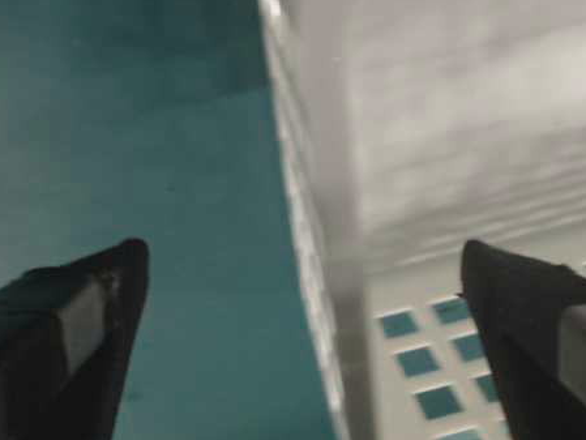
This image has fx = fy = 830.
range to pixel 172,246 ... 23.1 cm
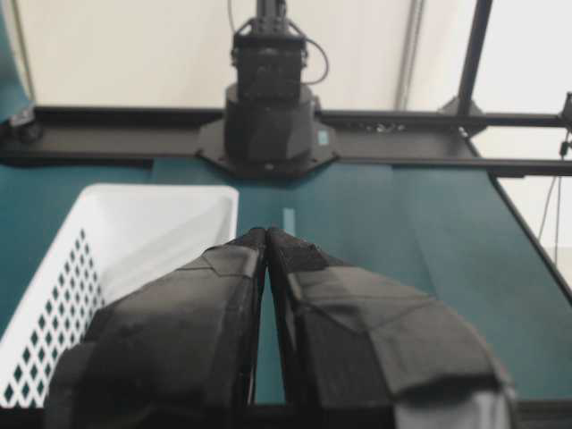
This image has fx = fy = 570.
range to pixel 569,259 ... 154.9 cm
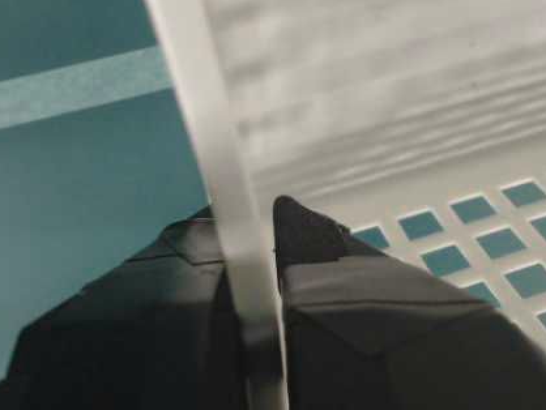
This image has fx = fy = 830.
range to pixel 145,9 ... 20.9 cm
